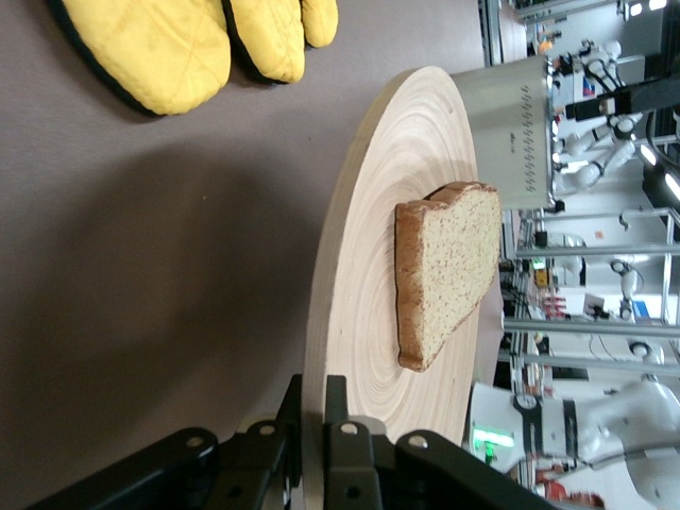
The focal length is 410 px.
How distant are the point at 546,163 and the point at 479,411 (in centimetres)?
54.0

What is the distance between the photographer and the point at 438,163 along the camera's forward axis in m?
0.274

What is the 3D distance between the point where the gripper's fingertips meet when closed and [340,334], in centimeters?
4.2

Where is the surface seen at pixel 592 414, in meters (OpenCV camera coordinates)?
(0.504, 0.315, 0.826)

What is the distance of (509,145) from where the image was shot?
668mm

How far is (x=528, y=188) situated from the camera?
2.263ft

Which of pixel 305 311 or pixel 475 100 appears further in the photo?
pixel 475 100

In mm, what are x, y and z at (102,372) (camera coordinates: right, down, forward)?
(-104, 49, 177)

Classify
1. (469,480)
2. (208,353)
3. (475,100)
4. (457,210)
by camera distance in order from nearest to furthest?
(469,480)
(208,353)
(457,210)
(475,100)

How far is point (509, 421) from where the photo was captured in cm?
86.2

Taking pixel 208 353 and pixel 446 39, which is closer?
pixel 208 353

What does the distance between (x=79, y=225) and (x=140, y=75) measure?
7.0cm

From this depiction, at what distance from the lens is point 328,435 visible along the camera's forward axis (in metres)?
0.115

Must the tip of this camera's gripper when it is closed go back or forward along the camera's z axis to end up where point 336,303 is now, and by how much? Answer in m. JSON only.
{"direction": "back", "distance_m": 0.022}

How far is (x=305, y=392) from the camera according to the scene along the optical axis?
5.25 inches

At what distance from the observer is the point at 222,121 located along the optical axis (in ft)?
0.804

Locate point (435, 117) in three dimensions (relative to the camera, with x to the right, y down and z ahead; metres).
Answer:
(0.055, -0.085, 0.246)

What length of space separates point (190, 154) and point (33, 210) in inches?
3.37

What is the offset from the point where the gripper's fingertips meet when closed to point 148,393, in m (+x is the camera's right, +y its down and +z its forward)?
(-0.083, 0.002, 0.032)

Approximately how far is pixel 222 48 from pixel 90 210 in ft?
0.365

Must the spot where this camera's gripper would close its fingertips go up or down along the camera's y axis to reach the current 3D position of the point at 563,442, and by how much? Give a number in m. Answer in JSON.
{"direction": "down", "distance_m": 0.306}

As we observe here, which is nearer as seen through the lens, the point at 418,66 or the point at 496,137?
the point at 418,66

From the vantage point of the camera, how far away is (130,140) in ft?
0.626

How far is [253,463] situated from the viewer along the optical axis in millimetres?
96

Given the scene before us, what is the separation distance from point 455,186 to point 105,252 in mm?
216

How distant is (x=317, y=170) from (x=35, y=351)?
23.6 cm

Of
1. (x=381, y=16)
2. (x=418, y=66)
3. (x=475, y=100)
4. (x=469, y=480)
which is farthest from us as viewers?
(x=475, y=100)
